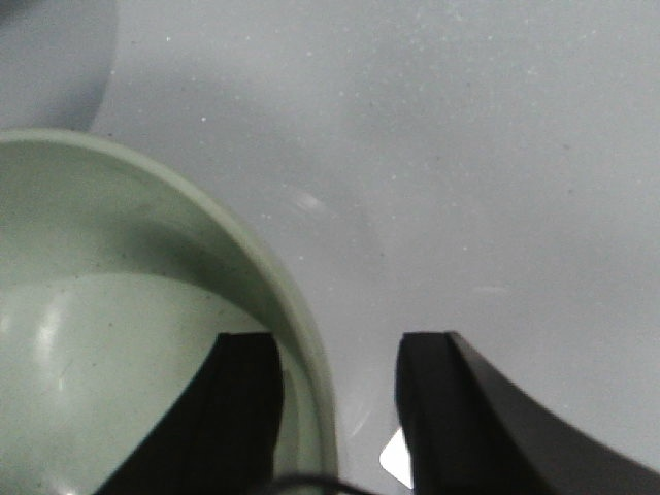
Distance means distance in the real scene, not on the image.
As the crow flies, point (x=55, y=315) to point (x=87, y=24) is 0.093 meters.
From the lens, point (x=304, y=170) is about 0.154 meters away.
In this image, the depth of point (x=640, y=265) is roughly 0.139 meters.
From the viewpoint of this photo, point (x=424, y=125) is 0.148 meters away.
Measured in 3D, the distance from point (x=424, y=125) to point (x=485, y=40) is 0.028 meters.
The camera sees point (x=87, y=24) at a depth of 0.165 meters.
